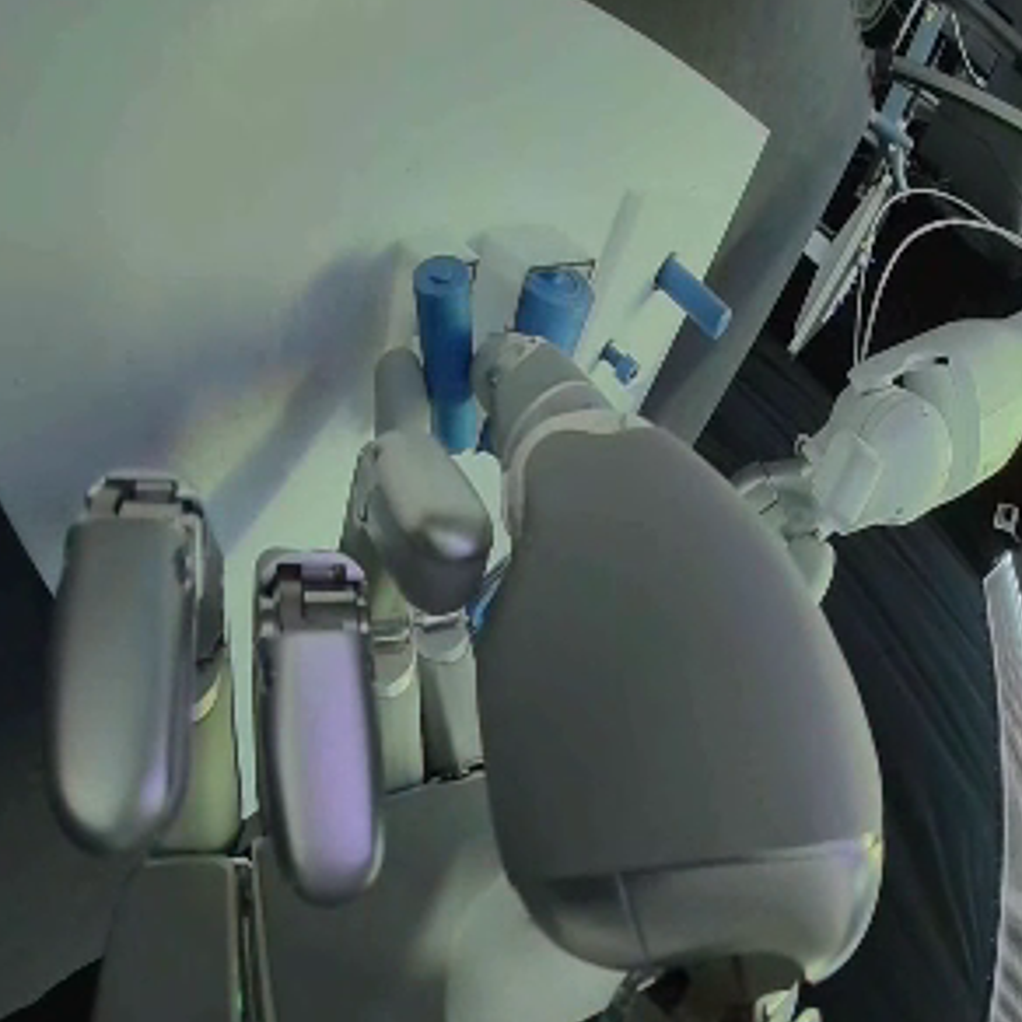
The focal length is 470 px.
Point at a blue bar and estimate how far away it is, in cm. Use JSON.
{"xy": [554, 309], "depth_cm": 14.2}
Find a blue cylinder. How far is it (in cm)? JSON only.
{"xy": [687, 292], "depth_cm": 22.6}
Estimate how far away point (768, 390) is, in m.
1.91
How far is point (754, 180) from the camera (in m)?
0.29
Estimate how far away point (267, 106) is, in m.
0.07
